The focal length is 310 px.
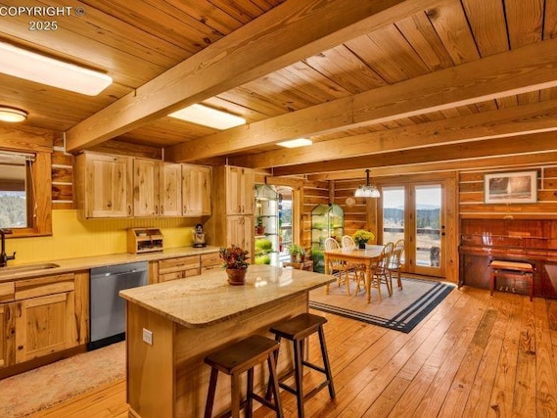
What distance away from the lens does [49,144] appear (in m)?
3.48

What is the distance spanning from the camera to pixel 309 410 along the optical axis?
2337 millimetres

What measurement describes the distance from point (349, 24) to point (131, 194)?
11.4 feet

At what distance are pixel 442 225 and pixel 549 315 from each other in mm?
2377

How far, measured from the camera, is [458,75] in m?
2.02

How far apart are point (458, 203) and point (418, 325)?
125 inches

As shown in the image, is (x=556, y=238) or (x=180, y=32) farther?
(x=556, y=238)

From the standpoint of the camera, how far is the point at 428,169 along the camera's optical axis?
6034mm

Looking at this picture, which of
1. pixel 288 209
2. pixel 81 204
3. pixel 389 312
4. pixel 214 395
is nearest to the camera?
pixel 214 395

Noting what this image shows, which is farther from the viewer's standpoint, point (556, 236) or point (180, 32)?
point (556, 236)

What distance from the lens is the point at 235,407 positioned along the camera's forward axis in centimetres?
183

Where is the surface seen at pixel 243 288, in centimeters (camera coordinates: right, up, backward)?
(-27, -61, -239)

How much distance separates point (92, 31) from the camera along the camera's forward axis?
5.22 feet

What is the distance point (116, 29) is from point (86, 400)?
268 cm

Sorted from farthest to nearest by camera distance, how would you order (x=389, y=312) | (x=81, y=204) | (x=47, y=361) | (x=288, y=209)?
(x=288, y=209)
(x=389, y=312)
(x=81, y=204)
(x=47, y=361)

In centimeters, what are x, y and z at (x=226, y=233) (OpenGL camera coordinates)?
(-79, -37, -469)

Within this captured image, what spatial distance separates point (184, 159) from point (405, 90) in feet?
9.51

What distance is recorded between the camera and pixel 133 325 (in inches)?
85.7

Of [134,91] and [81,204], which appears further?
[81,204]

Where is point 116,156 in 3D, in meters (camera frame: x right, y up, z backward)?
(-1.96, 0.64, -3.72)

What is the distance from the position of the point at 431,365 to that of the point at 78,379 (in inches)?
128

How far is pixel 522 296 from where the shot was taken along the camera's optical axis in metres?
5.32

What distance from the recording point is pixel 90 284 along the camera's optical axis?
3.21 metres
